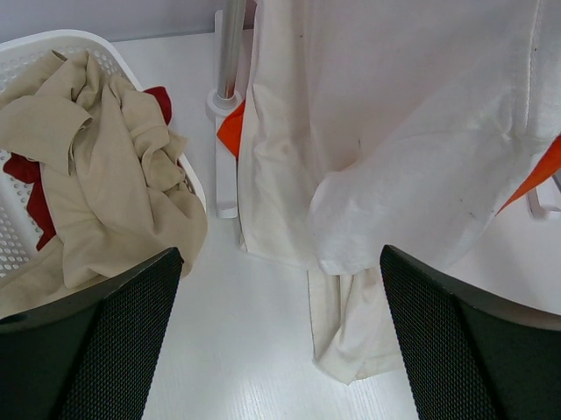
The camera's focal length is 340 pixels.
The sideways direction that takes the gripper away from the white basket at (20, 234) is right.
Seen from the camera, the offset of the red garment at (26, 171) from the white basket at (20, 234) is 32 mm to the right, 75 mm up and 32 mm back.
